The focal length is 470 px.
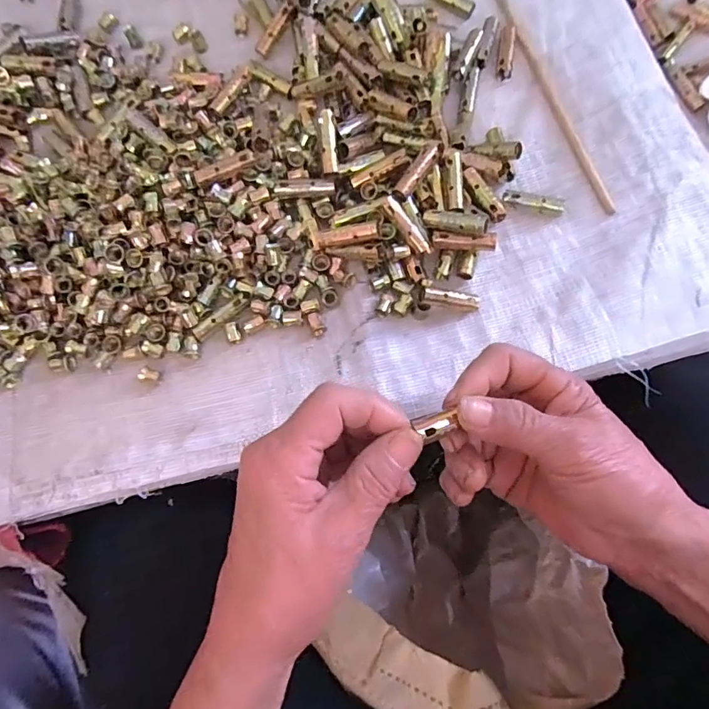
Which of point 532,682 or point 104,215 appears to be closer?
point 104,215

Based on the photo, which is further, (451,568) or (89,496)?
(451,568)

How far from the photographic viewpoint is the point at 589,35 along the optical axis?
0.356 meters

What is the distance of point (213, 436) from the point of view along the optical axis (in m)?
0.293

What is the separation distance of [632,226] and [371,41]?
0.226 m

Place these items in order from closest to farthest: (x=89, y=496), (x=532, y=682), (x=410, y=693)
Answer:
(x=89, y=496) < (x=410, y=693) < (x=532, y=682)

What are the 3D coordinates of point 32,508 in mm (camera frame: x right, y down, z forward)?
(-194, 93, 284)

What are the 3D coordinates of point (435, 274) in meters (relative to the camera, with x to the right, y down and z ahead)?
(0.054, -0.054, 0.316)

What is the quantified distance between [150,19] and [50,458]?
347 millimetres

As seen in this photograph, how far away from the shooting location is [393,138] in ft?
1.089

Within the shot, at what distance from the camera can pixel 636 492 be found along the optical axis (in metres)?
0.216

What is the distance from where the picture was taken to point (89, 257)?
0.303m

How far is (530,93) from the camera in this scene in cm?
35.6

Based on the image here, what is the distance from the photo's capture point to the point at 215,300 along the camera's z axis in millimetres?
316

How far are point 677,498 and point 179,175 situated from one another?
1.114 feet

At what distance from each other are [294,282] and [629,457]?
0.215 meters

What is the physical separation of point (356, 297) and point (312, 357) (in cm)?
5.0

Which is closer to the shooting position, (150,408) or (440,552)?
(150,408)

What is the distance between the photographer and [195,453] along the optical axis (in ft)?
0.951

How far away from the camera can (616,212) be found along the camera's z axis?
1.049ft

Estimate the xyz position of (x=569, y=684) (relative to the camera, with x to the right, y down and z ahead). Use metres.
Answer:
(0.161, 0.248, 0.353)

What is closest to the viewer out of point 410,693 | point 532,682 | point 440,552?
point 410,693

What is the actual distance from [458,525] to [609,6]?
0.498 meters
